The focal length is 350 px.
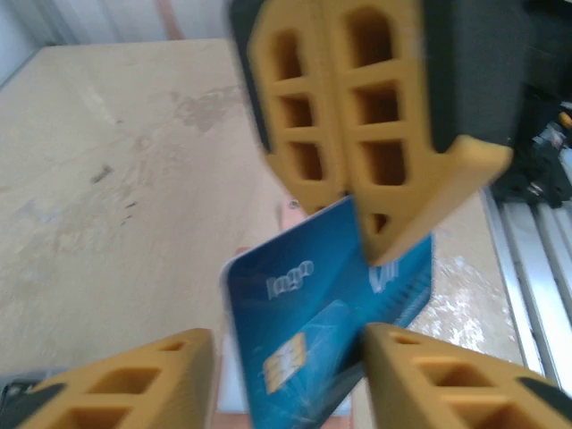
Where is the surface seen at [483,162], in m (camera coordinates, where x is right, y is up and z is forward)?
(0.039, 0.010, 0.067)

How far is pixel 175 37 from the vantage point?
2.237ft

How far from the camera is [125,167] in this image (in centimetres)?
43.2

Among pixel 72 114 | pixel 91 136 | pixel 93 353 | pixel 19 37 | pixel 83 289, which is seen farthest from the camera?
pixel 19 37

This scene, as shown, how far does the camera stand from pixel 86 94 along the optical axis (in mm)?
542

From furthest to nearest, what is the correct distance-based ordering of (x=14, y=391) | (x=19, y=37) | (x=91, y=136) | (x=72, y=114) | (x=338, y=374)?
(x=19, y=37)
(x=72, y=114)
(x=91, y=136)
(x=14, y=391)
(x=338, y=374)

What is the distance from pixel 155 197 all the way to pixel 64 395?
357mm

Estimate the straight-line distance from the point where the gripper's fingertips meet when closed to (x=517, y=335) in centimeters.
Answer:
26.3

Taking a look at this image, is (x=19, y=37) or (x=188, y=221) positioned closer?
(x=188, y=221)

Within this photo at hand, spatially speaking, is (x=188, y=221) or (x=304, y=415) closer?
(x=304, y=415)

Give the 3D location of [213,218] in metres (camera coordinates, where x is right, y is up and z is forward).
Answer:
(-0.074, -0.007, 0.371)

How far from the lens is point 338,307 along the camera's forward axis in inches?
3.24

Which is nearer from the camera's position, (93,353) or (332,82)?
(332,82)

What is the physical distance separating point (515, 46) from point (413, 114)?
3.1 cm

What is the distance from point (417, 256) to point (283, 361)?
60 mm

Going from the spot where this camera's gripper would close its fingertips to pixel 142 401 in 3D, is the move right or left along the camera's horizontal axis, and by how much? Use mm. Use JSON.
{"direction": "left", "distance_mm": 24}

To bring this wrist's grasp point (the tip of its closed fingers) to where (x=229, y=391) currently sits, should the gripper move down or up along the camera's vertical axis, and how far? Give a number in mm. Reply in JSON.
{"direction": "down", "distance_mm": 102}

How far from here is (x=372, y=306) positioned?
3.70 inches

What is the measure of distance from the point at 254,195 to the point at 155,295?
143mm

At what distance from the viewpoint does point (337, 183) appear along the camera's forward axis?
0.269ft

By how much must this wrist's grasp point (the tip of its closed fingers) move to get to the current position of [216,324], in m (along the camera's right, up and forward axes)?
(-0.058, -0.064, 0.209)

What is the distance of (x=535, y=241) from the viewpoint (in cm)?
31.4

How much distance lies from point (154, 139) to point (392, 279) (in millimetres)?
426

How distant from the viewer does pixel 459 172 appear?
65mm

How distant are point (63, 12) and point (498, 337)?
86.6 centimetres

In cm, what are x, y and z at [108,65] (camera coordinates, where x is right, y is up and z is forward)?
(-29.6, 24.9, 58.7)

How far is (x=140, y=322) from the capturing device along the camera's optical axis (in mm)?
311
